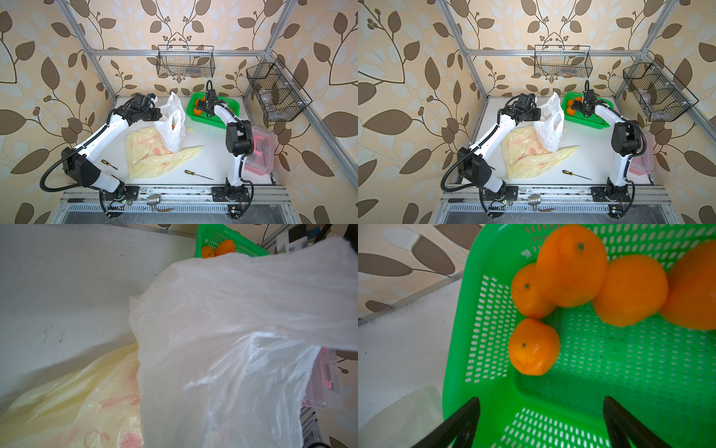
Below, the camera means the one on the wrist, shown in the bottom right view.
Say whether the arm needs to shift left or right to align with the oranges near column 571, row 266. right
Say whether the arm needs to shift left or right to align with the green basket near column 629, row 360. right
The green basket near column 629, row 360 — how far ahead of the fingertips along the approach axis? 0.076 m
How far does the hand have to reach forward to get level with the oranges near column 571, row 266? 0.075 m
